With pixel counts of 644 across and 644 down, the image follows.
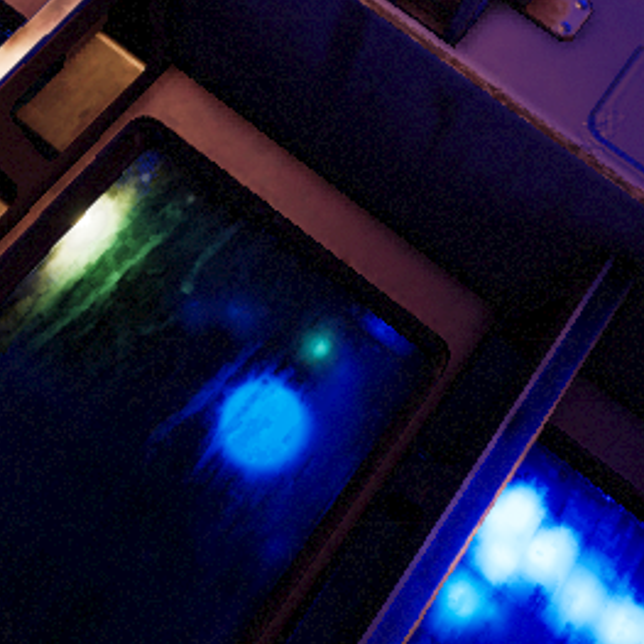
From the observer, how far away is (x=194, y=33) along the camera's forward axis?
1.72 m

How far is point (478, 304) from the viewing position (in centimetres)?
184

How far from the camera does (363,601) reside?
1659 mm

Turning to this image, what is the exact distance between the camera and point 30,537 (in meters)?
1.86

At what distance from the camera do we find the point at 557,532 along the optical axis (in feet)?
6.42

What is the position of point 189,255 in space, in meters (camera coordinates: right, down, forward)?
(-0.33, -0.18, 1.98)

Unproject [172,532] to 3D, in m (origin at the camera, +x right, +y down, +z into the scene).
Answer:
(-0.34, 0.45, 1.89)

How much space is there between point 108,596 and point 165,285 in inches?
27.5

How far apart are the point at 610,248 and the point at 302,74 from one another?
717 mm

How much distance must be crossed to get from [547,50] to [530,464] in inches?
40.6

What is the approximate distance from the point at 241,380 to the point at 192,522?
332 mm

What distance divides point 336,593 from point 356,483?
0.85 ft

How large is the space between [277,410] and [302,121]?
27.3 inches

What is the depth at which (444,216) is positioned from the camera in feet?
5.55

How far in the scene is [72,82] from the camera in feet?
5.77

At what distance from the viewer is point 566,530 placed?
77.2 inches

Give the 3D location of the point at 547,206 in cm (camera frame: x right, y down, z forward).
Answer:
(43, -23, 149)

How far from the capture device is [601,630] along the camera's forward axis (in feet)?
6.35
